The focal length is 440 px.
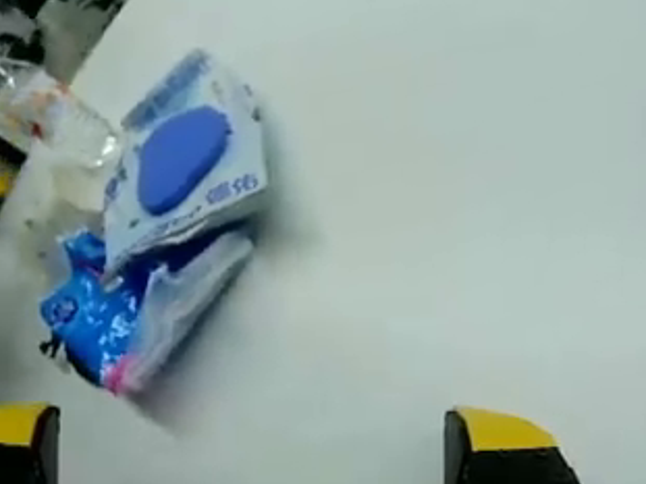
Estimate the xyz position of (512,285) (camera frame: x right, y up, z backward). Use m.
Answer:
(0.072, -0.017, -0.156)

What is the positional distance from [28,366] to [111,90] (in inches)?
14.81

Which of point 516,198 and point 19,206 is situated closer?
point 516,198

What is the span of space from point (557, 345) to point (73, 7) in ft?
16.00

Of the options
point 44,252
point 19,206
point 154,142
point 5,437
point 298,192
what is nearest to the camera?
point 5,437

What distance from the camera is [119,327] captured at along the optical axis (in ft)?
0.72

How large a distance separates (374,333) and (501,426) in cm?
8.7

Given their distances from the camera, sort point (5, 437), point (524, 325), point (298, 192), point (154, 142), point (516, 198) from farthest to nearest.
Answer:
point (154, 142) > point (298, 192) > point (516, 198) > point (524, 325) > point (5, 437)

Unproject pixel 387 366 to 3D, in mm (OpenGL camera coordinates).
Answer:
(26, -49, -169)

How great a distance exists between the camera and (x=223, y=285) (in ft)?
0.77

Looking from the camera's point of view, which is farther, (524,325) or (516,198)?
(516,198)

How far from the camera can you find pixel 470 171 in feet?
0.61

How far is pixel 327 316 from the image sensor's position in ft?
0.63

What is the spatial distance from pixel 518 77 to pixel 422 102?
53 mm

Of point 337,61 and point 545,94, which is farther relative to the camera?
point 337,61

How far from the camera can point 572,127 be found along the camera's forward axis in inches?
6.56

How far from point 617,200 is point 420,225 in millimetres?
87

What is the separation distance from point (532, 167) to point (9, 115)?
42.4 centimetres

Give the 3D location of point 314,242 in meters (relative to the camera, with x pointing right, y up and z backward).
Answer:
(-0.004, 0.000, -0.216)

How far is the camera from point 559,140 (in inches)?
6.62

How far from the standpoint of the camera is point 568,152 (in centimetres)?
16.4

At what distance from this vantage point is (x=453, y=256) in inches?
6.87

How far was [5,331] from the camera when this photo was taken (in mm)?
372
